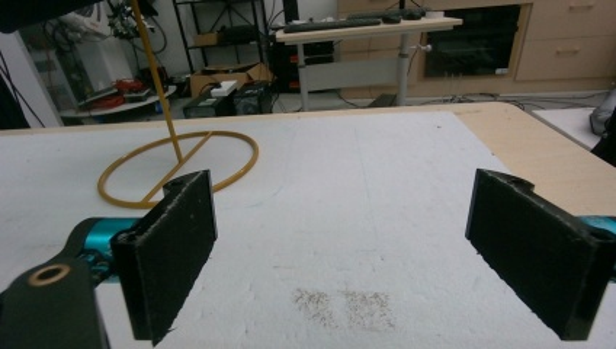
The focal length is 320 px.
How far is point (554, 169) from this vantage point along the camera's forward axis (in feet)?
0.981

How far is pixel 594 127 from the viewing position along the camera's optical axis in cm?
161.4

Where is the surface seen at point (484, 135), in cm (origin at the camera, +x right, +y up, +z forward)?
(20.9, 4.5, 37.1)

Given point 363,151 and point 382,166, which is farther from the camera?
point 363,151

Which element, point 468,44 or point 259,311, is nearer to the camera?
point 259,311

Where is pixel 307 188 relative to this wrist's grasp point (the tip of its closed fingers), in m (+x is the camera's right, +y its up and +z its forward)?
(-0.009, -0.006, 0.159)

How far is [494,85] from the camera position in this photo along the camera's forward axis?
2425 millimetres

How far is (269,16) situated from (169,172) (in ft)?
10.190

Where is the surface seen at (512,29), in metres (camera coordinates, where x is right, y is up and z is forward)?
(1.468, 1.036, 2.250)

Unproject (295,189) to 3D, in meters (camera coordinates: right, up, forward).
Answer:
(-0.010, -0.013, 0.270)

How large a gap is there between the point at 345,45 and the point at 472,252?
97.26 inches

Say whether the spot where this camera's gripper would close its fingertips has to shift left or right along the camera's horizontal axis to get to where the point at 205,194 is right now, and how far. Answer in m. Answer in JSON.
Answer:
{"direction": "left", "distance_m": 0.040}

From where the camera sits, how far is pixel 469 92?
8.170 feet

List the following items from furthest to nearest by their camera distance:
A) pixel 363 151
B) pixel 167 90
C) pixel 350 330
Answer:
pixel 167 90, pixel 363 151, pixel 350 330

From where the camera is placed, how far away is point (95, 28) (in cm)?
238.5

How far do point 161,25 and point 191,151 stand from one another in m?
3.256

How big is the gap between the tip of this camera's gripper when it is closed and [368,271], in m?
0.094

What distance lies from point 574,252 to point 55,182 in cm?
40.7

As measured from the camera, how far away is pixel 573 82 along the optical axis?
2.305 m

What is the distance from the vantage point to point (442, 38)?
7.773ft

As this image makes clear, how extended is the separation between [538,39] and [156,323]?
290.1 centimetres

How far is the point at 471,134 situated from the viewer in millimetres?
339

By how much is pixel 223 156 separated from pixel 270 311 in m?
0.210

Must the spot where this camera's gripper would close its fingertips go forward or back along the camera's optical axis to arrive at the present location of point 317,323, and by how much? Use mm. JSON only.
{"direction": "forward", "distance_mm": 47}

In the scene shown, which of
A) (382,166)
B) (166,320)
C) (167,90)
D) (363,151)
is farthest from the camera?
(167,90)

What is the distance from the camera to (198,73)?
2.721m

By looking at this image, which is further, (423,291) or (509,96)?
(509,96)
